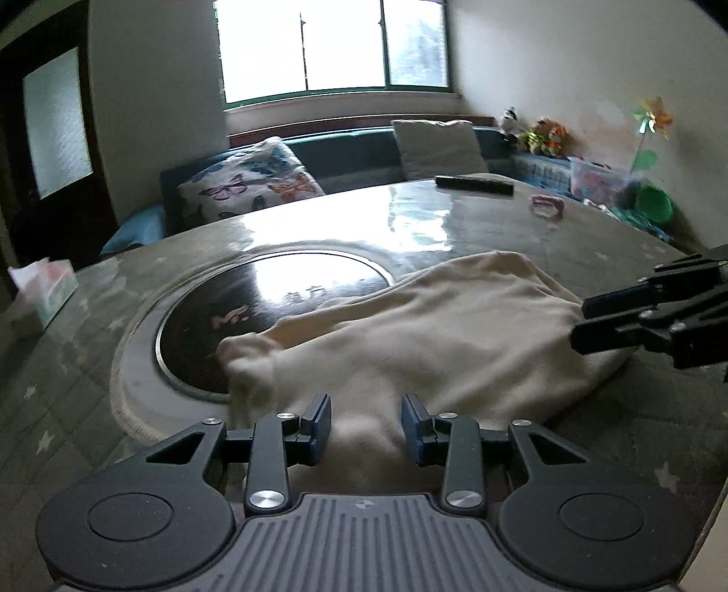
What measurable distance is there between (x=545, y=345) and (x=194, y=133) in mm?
2039

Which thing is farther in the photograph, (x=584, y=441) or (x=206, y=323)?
(x=206, y=323)

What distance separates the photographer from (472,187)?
0.622 meters

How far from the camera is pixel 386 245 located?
0.400 m

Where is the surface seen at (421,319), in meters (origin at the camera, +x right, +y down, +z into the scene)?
(0.038, 0.000, 0.232)

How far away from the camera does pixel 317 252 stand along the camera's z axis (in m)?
0.402

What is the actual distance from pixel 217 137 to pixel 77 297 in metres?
1.653

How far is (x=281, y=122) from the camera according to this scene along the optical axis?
2.200m

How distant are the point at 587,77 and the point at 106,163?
9.807ft

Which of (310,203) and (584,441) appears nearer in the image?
(584,441)

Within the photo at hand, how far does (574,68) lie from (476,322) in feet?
7.954

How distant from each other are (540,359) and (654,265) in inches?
13.29

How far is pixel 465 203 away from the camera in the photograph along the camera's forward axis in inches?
21.07

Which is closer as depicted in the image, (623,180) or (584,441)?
(584,441)

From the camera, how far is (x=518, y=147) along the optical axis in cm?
206.6

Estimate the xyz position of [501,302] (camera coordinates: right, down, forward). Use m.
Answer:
(0.102, -0.013, 0.242)

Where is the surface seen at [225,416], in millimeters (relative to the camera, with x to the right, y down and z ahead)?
(-93, 64, 203)

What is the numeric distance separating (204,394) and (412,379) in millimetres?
148

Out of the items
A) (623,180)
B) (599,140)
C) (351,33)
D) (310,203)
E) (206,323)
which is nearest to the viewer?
(206,323)

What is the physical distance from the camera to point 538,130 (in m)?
1.903

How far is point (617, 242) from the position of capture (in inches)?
15.61

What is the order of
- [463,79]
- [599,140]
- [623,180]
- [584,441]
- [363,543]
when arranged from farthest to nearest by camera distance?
1. [463,79]
2. [599,140]
3. [623,180]
4. [584,441]
5. [363,543]

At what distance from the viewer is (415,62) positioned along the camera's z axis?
7.881ft
